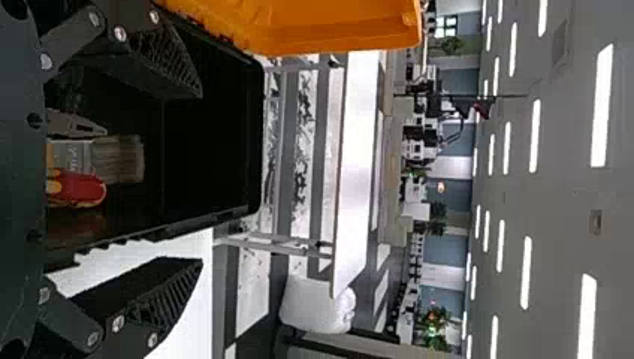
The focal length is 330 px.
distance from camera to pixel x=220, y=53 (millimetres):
325
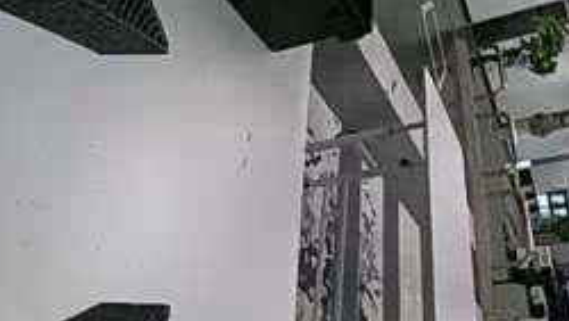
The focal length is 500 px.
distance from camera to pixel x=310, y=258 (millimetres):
2305
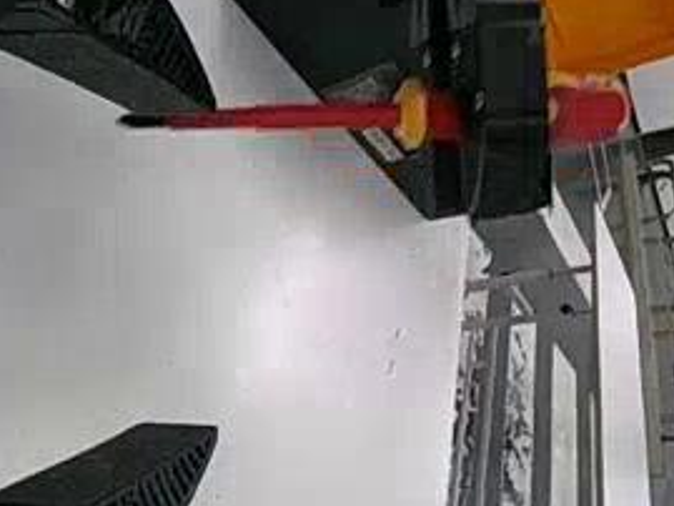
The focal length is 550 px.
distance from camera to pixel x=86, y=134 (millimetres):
328
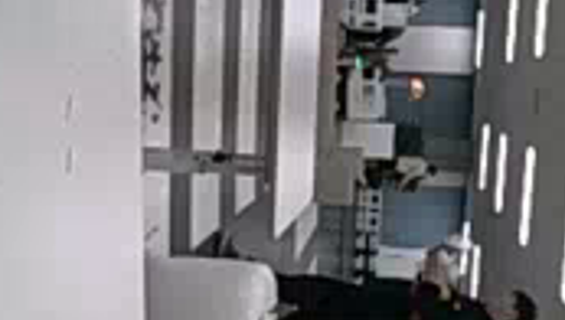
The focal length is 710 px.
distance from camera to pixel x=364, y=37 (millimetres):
9624
